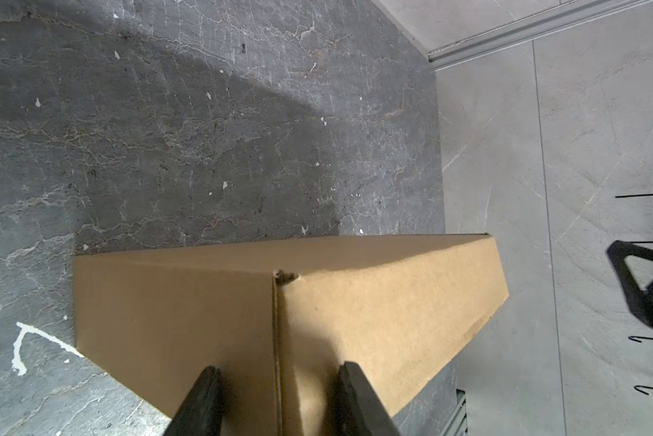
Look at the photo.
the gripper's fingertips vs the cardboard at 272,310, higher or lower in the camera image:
Lower.
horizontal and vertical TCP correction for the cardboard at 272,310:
0 cm to the left, then 3 cm up.
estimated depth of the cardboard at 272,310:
8 cm.
